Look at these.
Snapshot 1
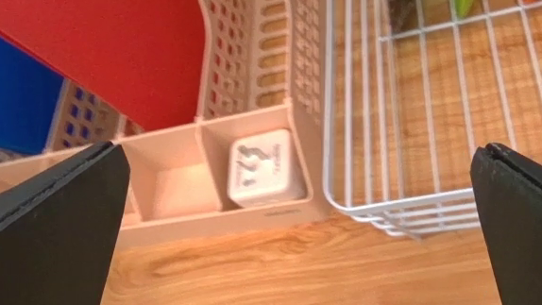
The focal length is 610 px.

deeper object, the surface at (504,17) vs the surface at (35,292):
surface at (504,17)
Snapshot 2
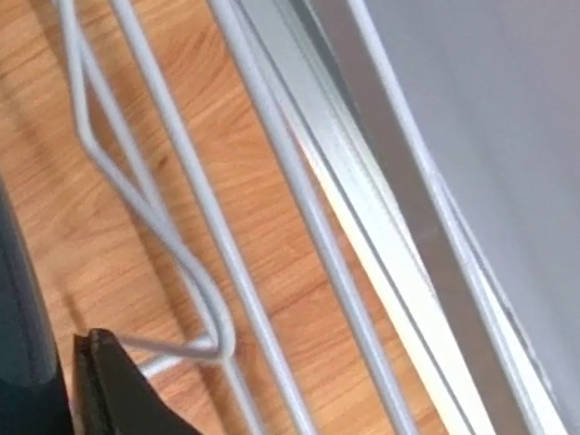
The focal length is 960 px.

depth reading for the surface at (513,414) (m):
0.271
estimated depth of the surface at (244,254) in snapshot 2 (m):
0.243
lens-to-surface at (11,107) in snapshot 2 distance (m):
0.221
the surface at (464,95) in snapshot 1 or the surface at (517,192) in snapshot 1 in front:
surface at (517,192) in snapshot 1
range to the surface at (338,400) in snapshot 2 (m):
0.254
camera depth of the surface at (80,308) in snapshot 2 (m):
0.229
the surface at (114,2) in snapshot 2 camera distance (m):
0.222
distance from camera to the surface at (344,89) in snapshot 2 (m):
0.252
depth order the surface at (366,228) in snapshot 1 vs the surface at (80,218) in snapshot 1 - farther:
surface at (366,228) in snapshot 1
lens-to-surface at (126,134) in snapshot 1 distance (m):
0.545
